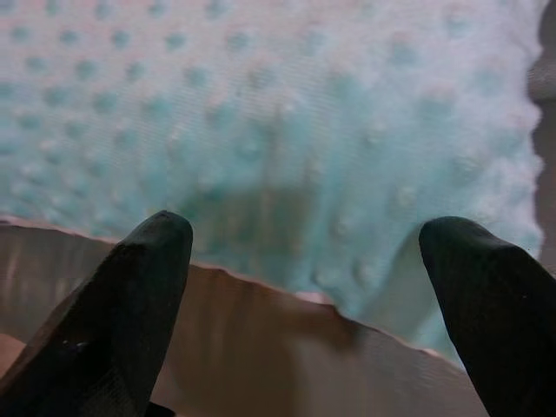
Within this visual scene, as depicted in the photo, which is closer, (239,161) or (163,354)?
(163,354)

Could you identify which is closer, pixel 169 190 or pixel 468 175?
pixel 468 175

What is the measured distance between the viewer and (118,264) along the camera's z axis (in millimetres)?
69

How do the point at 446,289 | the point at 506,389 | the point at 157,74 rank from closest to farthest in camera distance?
the point at 506,389
the point at 446,289
the point at 157,74

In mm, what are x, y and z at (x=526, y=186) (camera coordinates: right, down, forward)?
(75, -6, 106)

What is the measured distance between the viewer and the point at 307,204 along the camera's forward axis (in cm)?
10.8

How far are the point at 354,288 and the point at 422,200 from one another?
1.53 inches

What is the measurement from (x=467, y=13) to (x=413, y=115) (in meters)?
0.030

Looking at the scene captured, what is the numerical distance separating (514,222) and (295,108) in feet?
0.245

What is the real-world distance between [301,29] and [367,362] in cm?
14.0

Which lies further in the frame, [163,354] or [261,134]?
[261,134]

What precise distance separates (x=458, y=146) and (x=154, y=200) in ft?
0.327

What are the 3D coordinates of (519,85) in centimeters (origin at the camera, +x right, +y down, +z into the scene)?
(6.7, -3.4, 9.8)

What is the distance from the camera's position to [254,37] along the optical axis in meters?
0.102

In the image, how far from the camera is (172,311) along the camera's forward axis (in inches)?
3.39

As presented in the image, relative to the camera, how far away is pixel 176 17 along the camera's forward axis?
0.375 feet

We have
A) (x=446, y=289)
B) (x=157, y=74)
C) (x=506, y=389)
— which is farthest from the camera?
(x=157, y=74)

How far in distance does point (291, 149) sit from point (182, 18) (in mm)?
58

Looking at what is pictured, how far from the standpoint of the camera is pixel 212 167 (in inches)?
4.43

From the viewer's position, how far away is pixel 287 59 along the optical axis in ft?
0.321

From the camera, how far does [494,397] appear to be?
0.072 m

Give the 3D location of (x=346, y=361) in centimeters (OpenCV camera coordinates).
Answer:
(3.2, 7.2, 16.4)

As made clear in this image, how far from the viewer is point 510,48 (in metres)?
0.097
